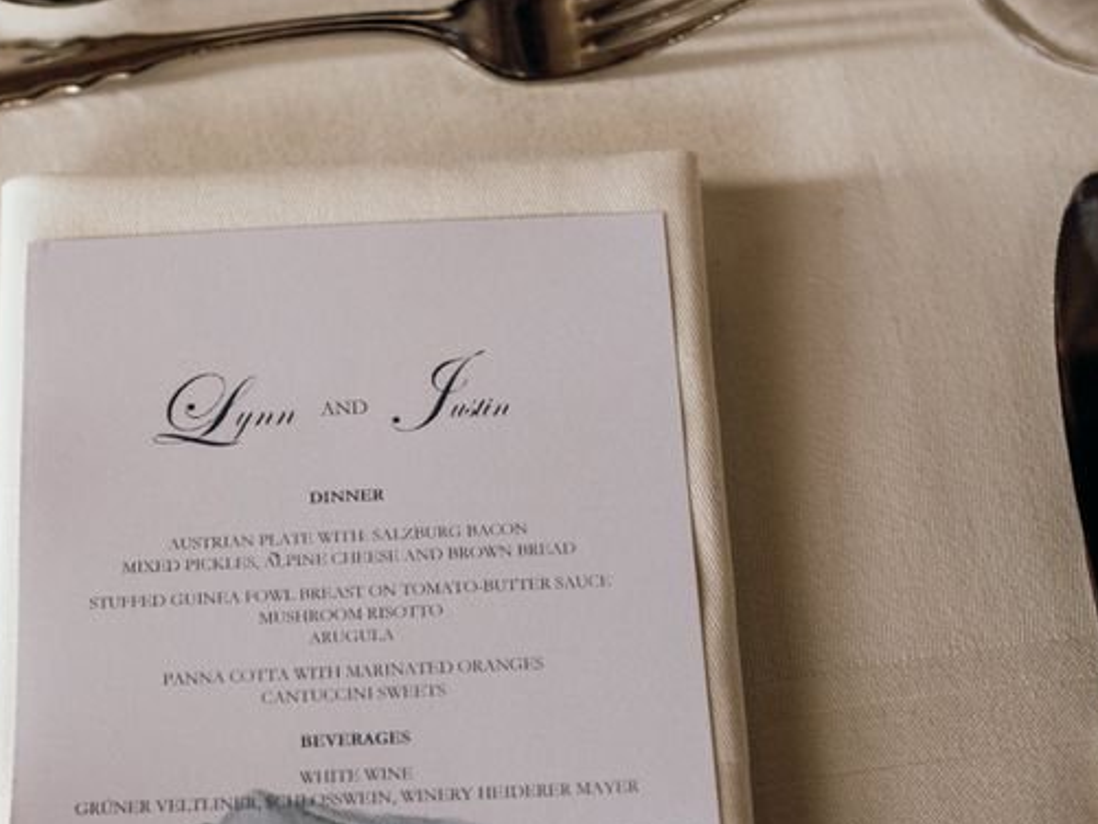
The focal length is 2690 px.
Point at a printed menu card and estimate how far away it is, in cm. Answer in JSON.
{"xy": [360, 568], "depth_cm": 49.1}
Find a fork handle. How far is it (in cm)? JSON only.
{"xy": [88, 58], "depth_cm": 54.3}
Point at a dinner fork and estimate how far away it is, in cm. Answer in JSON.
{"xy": [467, 29], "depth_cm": 54.6}
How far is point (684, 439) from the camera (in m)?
0.50
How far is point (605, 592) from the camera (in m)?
0.49
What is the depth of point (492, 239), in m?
0.51
